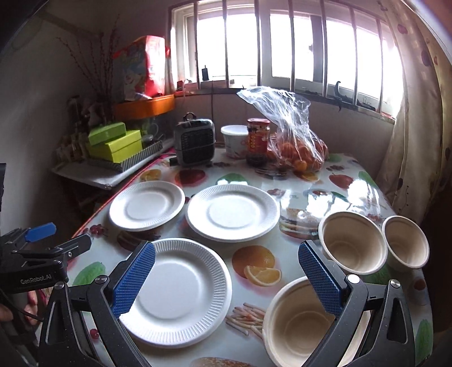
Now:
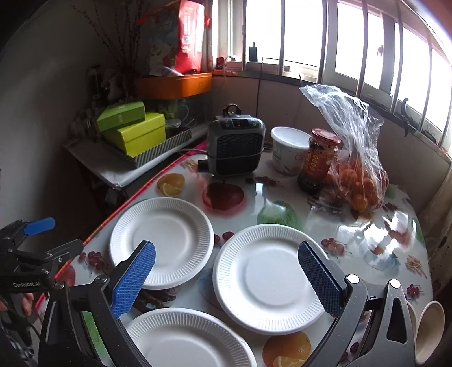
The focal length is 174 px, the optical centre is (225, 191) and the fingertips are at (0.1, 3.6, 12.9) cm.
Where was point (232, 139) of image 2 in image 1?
[191, 135]
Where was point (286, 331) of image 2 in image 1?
[246, 238]
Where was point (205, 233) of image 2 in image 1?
[178, 196]
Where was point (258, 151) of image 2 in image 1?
[212, 142]
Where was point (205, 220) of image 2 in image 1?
[178, 188]
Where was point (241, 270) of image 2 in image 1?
[207, 210]
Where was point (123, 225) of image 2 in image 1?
[118, 203]
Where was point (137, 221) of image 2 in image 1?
[128, 197]
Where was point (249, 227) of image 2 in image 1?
[209, 187]
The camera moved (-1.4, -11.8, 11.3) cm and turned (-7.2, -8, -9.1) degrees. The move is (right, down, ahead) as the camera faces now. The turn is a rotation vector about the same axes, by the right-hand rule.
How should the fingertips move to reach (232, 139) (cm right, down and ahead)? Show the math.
In image 1: (191, 135)
Lens distortion: too large to triangulate
Estimated depth: about 31.7 cm
Right of the camera: about 1.4 cm
Down from the camera: about -9.8 cm
Offset = (right, down, depth) - fingertips = (1.4, -9.8, 31.7) - (0.1, 3.6, 12.9) = (1.3, -13.4, 18.8) cm
If I closed now, would that point be between the fingertips? no
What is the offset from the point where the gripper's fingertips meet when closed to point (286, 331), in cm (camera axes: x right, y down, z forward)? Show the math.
In image 1: (246, 238)
Lens distortion: too large to triangulate
Estimated depth: about 14.4 cm
Right of the camera: about 7.0 cm
Down from the camera: about 16.4 cm
Offset = (right, down, depth) - fingertips = (7.0, 16.4, 14.4) - (0.1, 3.6, 12.9) = (6.9, 12.8, 1.5) cm
If I closed now, would that point be between the fingertips? no
